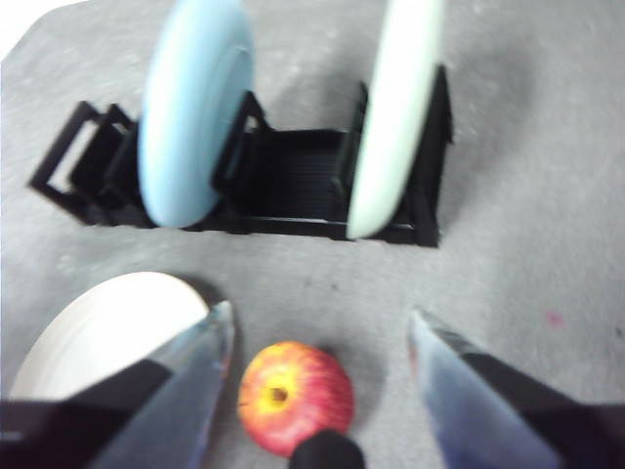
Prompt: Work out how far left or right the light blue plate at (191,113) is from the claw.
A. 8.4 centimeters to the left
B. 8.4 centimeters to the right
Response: A.

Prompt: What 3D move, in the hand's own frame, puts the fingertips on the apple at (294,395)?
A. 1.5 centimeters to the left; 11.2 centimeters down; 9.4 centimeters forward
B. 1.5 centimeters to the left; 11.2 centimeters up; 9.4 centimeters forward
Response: A.

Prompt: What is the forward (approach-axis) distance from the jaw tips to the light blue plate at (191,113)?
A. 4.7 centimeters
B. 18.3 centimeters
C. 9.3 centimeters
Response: B.

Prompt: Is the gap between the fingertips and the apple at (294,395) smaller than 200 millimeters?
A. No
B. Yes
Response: B.

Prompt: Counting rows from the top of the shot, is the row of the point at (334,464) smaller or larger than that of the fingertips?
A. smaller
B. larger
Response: B.

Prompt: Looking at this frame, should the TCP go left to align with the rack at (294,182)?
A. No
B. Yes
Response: B.

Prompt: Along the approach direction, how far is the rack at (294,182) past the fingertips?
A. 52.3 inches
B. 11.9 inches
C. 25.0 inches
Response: B.

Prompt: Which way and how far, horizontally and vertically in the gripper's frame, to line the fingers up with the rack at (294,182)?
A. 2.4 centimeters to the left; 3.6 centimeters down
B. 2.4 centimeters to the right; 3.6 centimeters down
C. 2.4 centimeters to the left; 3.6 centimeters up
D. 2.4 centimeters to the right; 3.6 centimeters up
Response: A.

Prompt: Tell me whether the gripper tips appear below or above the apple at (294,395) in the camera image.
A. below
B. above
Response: B.

